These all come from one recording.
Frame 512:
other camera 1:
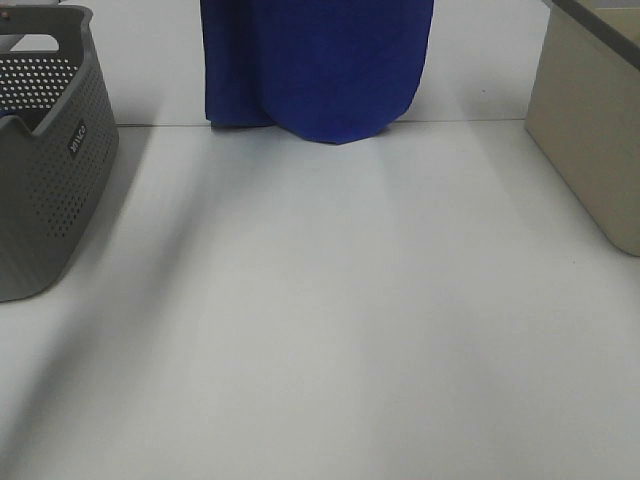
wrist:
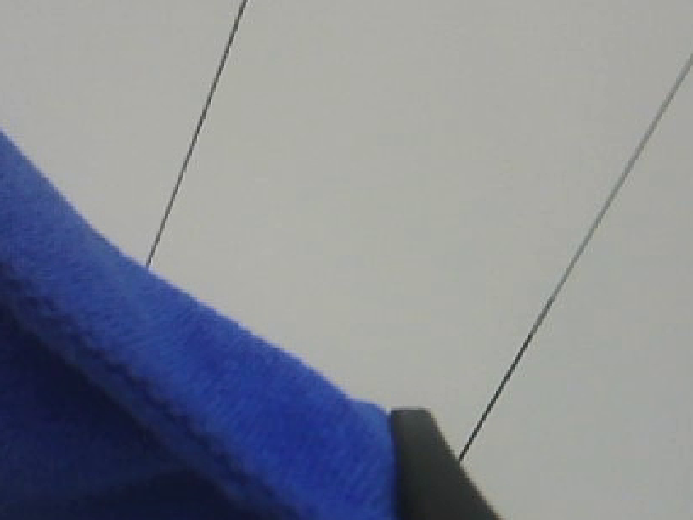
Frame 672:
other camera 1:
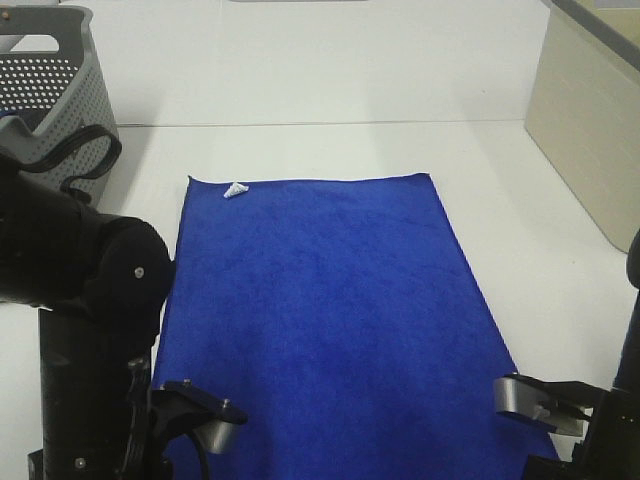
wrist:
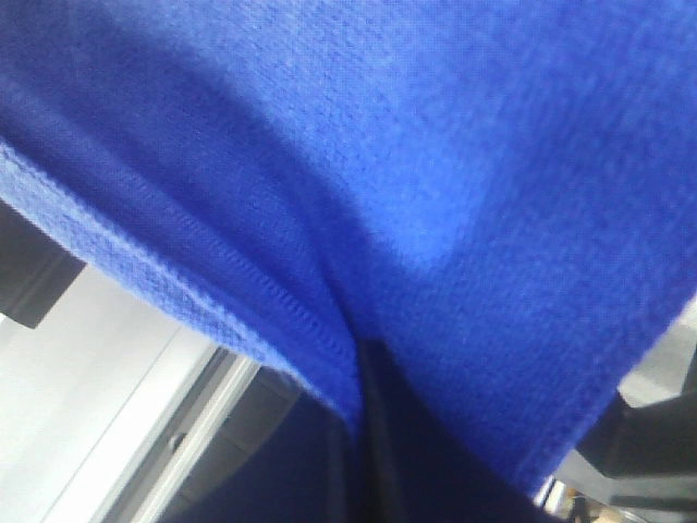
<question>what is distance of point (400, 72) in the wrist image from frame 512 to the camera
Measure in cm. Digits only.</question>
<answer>62.9</answer>
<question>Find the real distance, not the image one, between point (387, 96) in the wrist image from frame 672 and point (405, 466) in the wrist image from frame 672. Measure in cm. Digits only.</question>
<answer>6.6</answer>
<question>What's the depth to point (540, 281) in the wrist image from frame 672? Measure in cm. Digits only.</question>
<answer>9.5</answer>
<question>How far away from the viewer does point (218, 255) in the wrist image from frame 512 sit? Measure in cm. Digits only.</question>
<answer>71.6</answer>
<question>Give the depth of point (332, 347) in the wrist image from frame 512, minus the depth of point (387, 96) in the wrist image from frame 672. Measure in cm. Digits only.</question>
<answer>61.2</answer>
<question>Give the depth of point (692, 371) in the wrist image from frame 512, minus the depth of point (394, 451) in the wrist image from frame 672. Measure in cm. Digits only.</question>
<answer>56.8</answer>
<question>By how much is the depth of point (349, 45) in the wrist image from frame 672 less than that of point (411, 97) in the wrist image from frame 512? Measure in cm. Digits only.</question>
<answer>52.8</answer>
